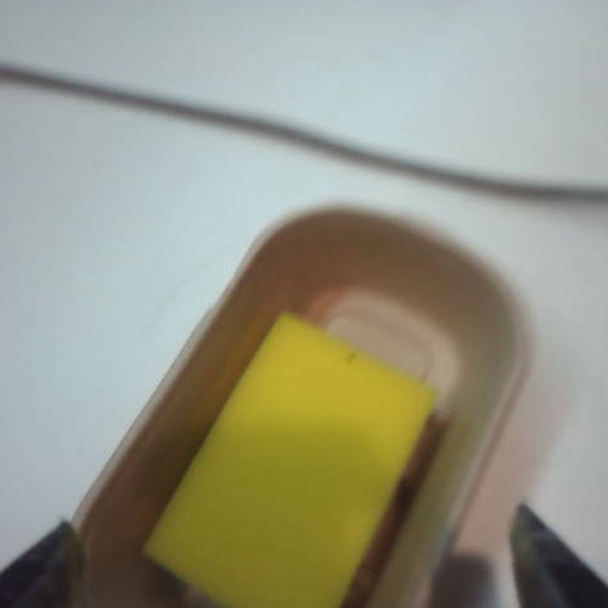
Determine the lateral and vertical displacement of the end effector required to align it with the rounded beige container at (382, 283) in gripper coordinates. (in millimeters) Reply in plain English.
Go 23 mm right and 37 mm down.
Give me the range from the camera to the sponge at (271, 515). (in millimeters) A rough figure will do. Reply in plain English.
I'd estimate 205 mm.
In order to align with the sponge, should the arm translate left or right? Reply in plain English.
For the sponge, it's left.
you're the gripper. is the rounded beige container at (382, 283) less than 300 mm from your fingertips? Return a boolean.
true
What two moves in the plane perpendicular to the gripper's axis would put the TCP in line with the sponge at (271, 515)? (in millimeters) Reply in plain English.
It's 19 mm left and 85 mm down in the gripper's frame.
